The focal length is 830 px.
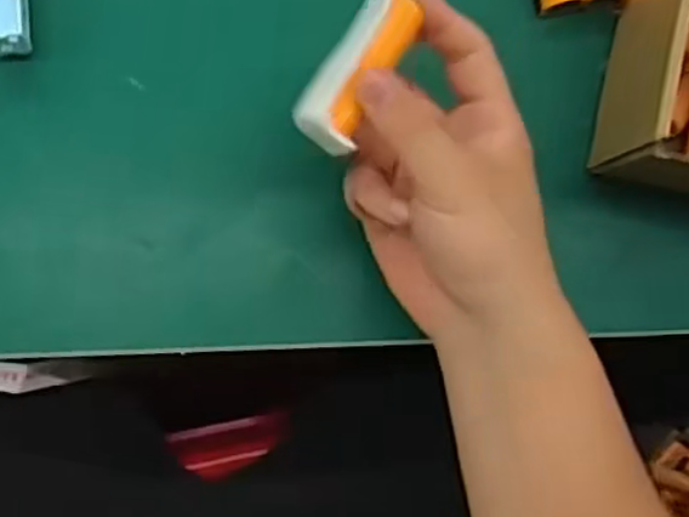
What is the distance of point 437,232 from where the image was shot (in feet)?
1.26

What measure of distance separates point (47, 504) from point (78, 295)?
1.033ft

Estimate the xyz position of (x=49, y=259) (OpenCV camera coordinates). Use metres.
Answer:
(-0.166, 0.000, 0.443)

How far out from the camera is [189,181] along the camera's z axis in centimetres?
45.2

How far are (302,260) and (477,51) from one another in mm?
133

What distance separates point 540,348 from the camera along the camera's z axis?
0.38 metres

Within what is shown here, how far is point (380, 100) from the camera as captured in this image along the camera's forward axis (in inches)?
14.16

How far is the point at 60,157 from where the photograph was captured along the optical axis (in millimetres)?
446

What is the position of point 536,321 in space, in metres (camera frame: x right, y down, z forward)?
(0.077, 0.026, 0.383)

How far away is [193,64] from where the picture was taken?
458mm

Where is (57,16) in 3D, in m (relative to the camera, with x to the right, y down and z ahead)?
(-0.164, -0.139, 0.451)

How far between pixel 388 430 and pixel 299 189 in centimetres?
29.0

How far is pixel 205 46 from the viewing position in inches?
18.12

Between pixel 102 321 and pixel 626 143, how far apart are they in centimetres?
28.2

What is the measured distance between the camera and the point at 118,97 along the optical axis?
0.45 metres

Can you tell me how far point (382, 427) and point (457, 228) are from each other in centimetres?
33.5

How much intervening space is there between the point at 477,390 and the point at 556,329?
4.4 centimetres

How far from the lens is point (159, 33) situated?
1.510 ft
